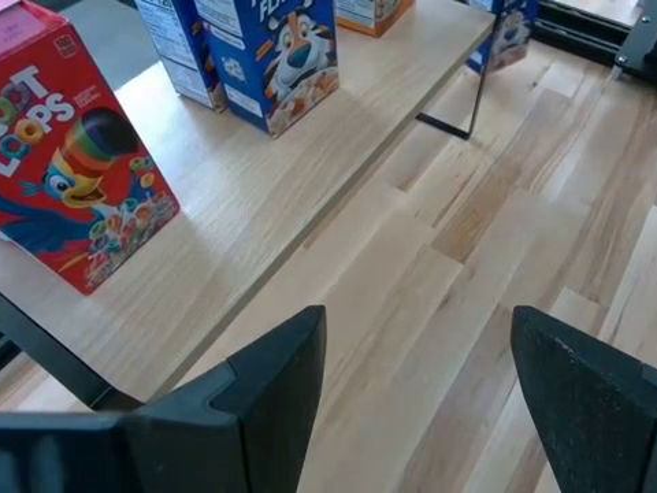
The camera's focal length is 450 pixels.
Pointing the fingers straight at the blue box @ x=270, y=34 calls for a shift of eight centimetres left and eight centimetres up.
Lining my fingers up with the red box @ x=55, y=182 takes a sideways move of sixteen centimetres left.
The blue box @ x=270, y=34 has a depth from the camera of twenty-five centimetres.
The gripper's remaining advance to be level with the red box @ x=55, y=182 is ten centimetres.
